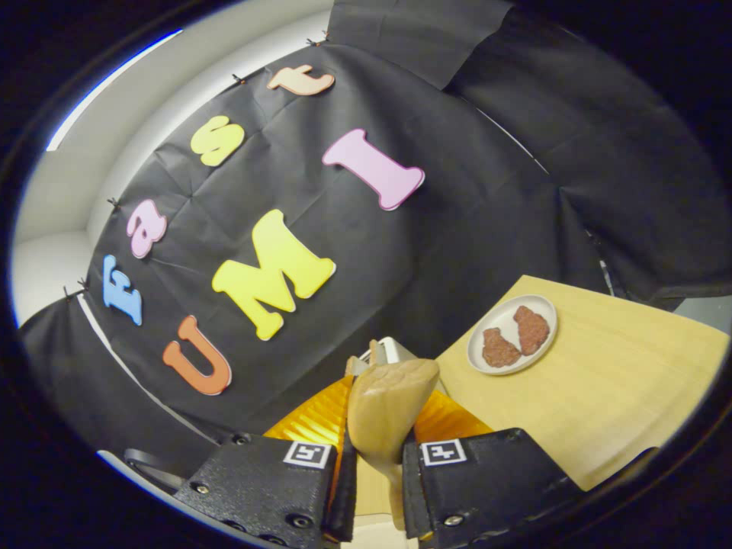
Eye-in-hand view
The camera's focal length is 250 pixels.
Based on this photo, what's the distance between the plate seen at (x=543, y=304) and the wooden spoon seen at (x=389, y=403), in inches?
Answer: 18.5 inches
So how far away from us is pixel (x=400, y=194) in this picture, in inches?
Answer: 26.3 inches
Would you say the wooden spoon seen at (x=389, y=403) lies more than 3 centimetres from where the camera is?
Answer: yes
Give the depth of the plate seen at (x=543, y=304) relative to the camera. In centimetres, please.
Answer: 39.4 centimetres
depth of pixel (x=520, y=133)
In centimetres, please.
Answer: 54.5 centimetres
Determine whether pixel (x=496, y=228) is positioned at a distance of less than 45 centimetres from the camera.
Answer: no
